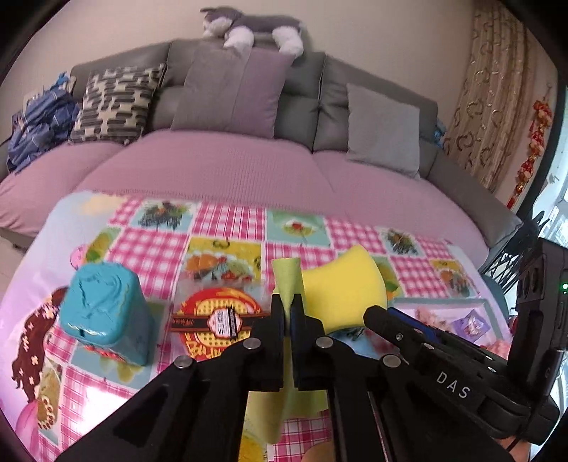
floppy green cloth pixel: x=286, y=281
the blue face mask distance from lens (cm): Not in view.
